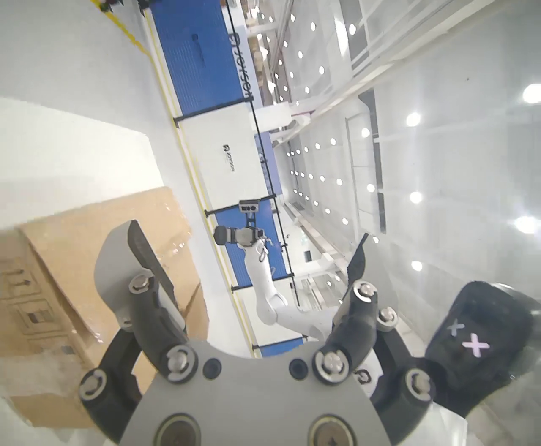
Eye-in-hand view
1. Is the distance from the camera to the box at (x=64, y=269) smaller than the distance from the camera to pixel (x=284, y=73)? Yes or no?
yes
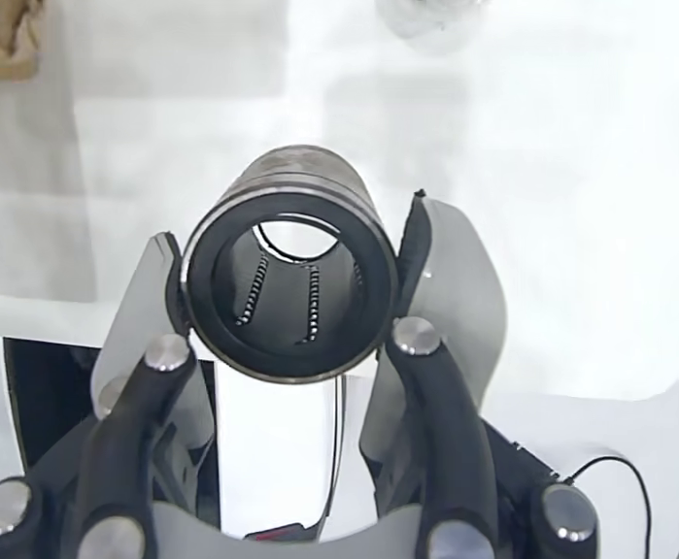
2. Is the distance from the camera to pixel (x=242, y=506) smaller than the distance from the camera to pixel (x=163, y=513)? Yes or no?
no
